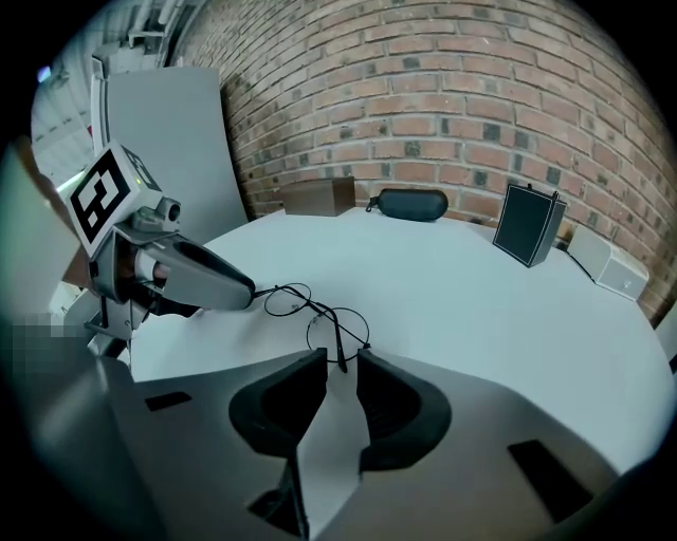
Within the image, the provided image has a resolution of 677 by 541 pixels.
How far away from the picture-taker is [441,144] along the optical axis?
0.937 feet

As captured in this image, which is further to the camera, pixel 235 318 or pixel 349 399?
pixel 235 318

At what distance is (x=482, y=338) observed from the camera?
11.3 cm

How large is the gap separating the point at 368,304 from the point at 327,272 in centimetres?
8.1

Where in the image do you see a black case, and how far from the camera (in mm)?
[413, 204], 322 mm

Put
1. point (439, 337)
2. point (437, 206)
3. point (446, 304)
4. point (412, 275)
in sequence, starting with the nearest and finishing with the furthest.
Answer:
1. point (439, 337)
2. point (446, 304)
3. point (412, 275)
4. point (437, 206)

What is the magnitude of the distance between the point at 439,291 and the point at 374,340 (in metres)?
0.099

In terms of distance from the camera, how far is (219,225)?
61.2cm

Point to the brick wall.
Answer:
(444, 106)

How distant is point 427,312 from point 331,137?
1.731 ft

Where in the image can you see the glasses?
(317,308)

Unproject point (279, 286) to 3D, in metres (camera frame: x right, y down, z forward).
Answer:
(-0.084, 0.021, 0.207)

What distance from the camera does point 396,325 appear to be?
0.142 m

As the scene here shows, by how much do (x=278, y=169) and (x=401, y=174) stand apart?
47.8cm

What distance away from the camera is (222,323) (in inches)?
6.40

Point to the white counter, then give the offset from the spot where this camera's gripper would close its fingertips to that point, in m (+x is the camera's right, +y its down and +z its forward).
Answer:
[476, 317], offset (0.145, -0.006, 0.026)

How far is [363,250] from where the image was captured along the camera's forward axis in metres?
0.258

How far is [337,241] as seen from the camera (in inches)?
11.63

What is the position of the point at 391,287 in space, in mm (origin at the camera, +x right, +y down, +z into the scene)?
(59, 20, 183)

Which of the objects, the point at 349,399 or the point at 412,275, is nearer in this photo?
the point at 349,399

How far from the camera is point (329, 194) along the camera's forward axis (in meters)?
0.384
